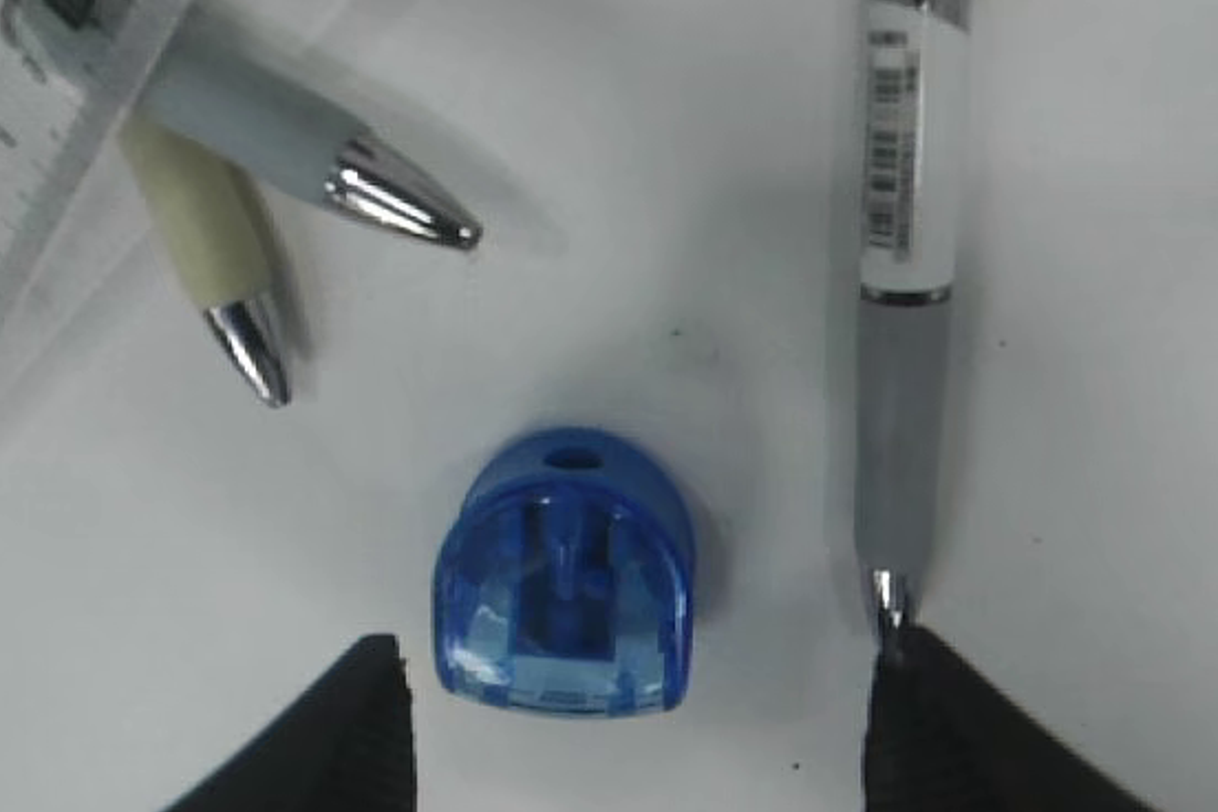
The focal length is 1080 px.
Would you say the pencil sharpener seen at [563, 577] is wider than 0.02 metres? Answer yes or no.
Yes
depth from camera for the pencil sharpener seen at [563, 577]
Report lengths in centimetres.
It's about 14.7 centimetres away.
